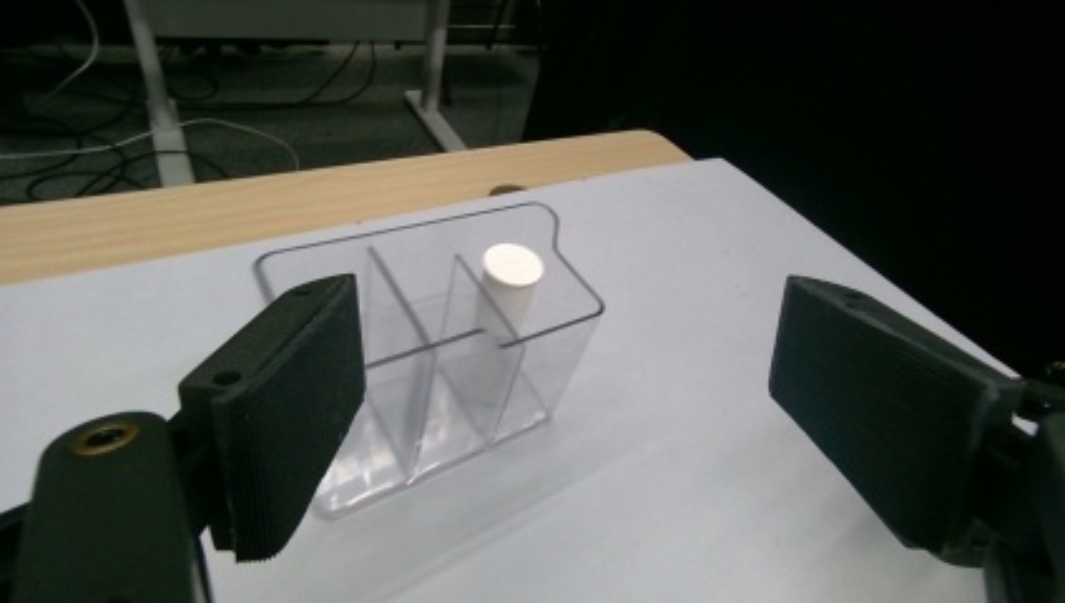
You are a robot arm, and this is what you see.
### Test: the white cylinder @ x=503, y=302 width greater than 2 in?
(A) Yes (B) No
B

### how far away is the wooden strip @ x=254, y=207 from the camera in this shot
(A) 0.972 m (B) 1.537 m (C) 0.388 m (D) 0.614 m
C

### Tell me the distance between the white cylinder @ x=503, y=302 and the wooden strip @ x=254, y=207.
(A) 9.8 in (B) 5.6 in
A

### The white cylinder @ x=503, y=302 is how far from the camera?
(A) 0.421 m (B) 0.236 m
B

